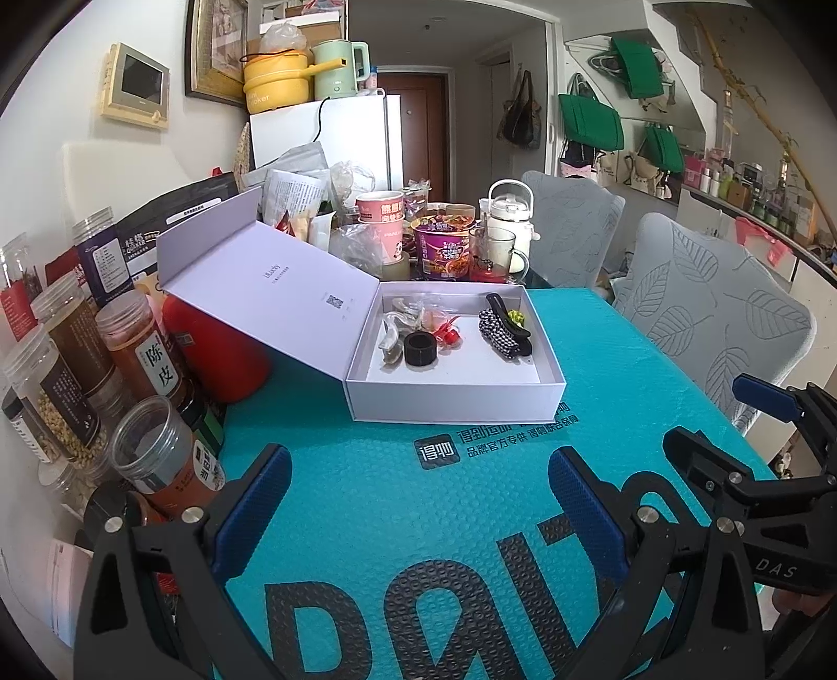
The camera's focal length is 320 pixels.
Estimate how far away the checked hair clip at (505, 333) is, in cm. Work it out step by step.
True size ≈ 8.6 cm
Edges: (485, 309), (524, 356)
Size in the image = sqrt((524 - 485)^2 + (356 - 309)^2) = 61 px
Depth = focal length * true size / size in the image = 320 * 8.6 / 61 = 45.1 cm
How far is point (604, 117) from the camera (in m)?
1.291
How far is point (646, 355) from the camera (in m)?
0.399
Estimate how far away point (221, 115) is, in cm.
65.4
